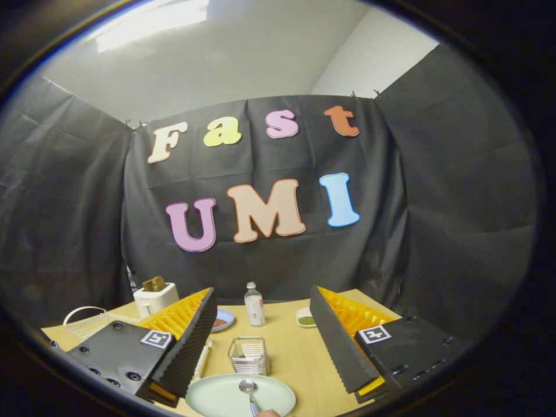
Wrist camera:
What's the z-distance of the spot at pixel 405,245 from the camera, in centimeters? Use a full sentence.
The depth of the spot at pixel 405,245 is 82.8 centimeters.

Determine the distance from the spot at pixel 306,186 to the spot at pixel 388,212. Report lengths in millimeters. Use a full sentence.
In the real scene, the spot at pixel 306,186 and the spot at pixel 388,212 are separated by 464 millimeters, point to point.

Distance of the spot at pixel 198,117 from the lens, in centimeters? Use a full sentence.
Looking through the camera, the spot at pixel 198,117 is about 102.8 centimeters away.

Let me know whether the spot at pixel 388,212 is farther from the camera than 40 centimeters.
yes

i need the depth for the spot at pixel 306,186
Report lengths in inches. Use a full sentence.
Relative to the camera, the spot at pixel 306,186 sits at a depth of 36.8 inches.

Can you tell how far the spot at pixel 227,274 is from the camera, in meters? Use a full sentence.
In camera coordinates, the spot at pixel 227,274 has a depth of 0.868 meters.

